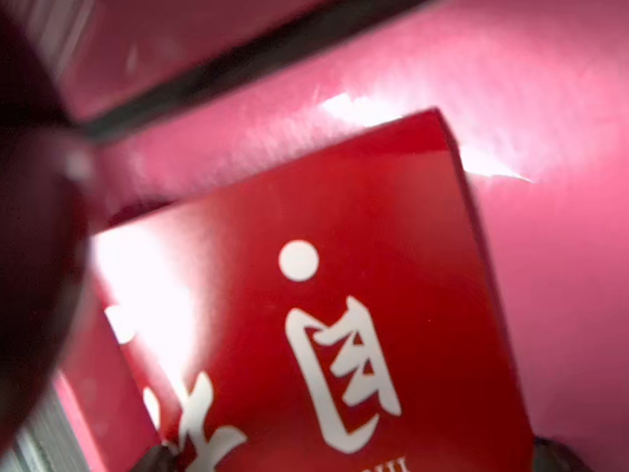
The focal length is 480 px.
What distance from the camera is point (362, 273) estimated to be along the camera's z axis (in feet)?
0.32

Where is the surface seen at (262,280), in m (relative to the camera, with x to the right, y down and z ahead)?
(-0.010, 0.008, 0.098)

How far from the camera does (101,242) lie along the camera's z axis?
104 mm

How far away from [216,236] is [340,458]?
1.92 inches

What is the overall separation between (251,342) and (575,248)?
6.9 centimetres

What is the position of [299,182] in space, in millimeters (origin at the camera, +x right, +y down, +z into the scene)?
(-3, -10, 95)

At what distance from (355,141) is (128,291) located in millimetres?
52

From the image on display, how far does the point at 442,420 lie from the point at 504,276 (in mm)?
31

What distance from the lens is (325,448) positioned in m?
0.10

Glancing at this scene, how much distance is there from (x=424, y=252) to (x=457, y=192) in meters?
0.01

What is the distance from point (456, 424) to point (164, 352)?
0.197ft

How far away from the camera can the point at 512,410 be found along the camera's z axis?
0.10 m

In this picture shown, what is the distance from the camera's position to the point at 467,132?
93mm

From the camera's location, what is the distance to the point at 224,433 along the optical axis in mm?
102

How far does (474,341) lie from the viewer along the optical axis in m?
0.10

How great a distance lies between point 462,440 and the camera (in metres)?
0.10

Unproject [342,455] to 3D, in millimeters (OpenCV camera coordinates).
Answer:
(6, 41, 101)

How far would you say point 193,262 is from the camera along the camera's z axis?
3.92 inches
